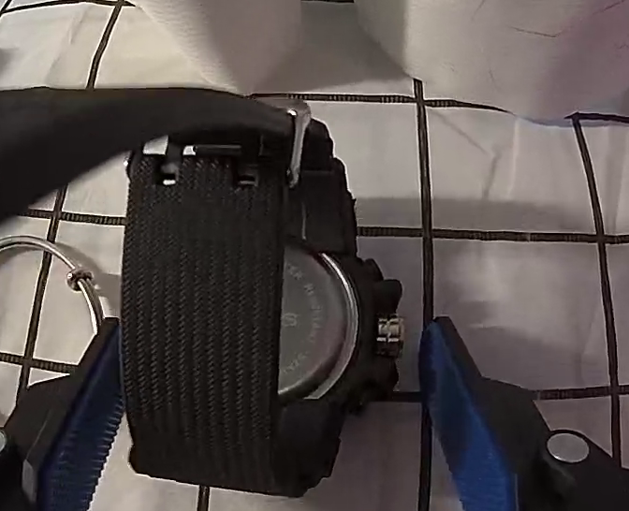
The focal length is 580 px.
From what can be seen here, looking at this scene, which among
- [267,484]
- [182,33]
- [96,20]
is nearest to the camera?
[267,484]

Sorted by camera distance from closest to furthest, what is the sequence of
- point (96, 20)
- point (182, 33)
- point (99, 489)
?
point (99, 489), point (182, 33), point (96, 20)

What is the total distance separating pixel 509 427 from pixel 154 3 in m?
0.12

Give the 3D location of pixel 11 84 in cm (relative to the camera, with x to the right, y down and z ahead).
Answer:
(-9.3, -5.1, 15.6)

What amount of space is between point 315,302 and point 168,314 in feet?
0.10

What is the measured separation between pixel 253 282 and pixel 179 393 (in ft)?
0.07

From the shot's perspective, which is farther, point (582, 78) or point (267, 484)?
point (582, 78)

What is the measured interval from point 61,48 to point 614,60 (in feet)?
0.52

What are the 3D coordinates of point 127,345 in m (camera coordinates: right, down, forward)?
(-0.029, 0.014, 0.086)

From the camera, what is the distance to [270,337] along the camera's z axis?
0.09 meters

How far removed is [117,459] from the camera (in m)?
0.12

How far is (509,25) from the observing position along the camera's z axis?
11.6 cm

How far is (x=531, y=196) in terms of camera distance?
141 millimetres

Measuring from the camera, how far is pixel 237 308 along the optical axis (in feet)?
0.28

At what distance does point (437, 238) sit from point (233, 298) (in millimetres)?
67

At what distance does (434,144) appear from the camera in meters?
0.15

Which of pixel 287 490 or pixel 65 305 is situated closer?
pixel 287 490

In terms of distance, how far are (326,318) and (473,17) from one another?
0.07 metres

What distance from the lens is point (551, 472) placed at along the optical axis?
77 millimetres

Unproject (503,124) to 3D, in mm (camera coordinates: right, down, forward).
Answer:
(51, -34, 149)

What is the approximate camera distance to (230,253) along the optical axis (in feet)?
0.28

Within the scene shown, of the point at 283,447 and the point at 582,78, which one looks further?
the point at 582,78

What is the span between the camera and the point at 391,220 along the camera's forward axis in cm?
13.9
